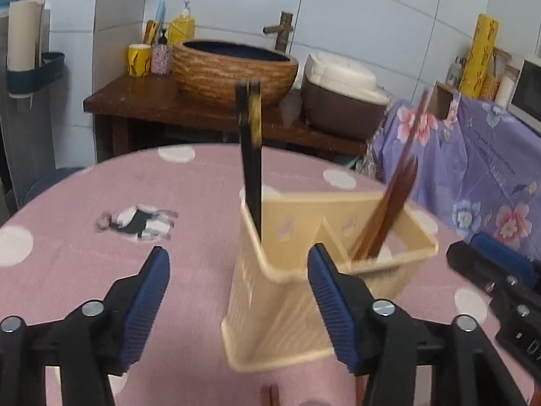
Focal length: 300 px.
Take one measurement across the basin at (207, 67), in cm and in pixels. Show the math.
True span ≈ 34.3 cm
Opposite edges: (171, 65), (292, 84)
Apparent span = sqrt((292 - 171)^2 + (84 - 65)^2) = 122 px
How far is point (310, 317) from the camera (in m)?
0.19
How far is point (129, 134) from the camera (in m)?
0.81
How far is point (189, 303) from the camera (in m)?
0.29
